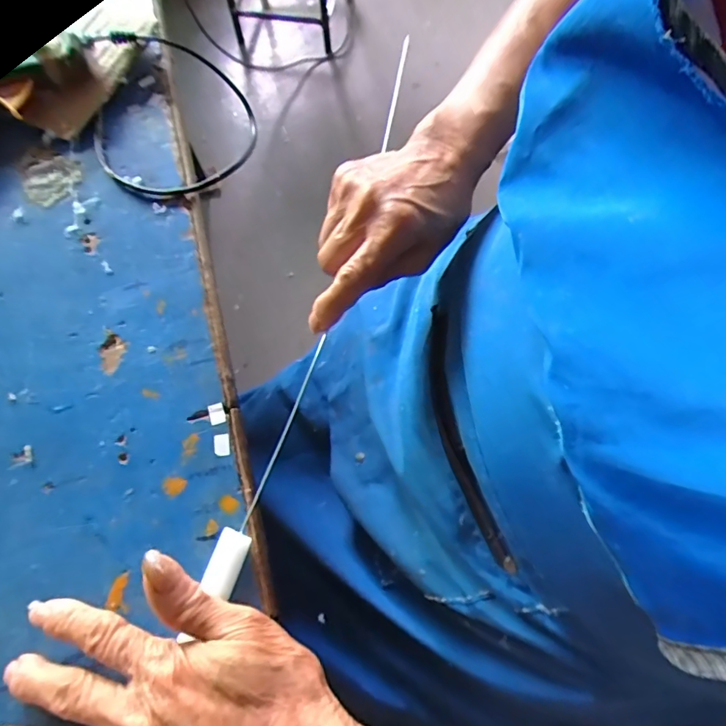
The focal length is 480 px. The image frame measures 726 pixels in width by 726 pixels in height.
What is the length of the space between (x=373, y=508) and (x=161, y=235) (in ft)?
0.795

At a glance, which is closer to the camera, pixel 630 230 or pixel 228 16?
pixel 630 230

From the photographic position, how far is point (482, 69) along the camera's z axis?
315 millimetres

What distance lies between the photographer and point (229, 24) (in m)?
1.258

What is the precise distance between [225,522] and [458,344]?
15.9 centimetres

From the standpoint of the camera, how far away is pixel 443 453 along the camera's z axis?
278 millimetres

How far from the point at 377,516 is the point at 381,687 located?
0.397 ft

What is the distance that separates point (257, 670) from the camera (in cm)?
20.3

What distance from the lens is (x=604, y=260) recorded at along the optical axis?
15.9cm

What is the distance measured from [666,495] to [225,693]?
0.185m

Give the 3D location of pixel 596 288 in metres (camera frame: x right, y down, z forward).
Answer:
(0.077, -0.024, 0.159)

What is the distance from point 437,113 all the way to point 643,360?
0.222 m

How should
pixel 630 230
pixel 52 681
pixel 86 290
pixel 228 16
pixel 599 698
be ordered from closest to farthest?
1. pixel 630 230
2. pixel 52 681
3. pixel 599 698
4. pixel 86 290
5. pixel 228 16

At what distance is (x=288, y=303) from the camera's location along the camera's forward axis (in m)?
1.099

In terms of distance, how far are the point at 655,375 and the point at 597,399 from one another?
0.018 m

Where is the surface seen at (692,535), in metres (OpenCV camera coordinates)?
(0.089, 0.047, 0.131)

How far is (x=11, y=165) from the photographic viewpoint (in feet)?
1.143

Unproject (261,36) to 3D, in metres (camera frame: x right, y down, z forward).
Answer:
(-0.253, -0.811, 1.205)

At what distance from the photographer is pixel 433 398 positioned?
287 millimetres

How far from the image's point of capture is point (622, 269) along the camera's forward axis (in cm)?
15.4

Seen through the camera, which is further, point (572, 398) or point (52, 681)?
point (52, 681)

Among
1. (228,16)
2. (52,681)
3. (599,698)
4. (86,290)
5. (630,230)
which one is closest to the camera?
(630,230)

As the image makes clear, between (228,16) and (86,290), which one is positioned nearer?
(86,290)
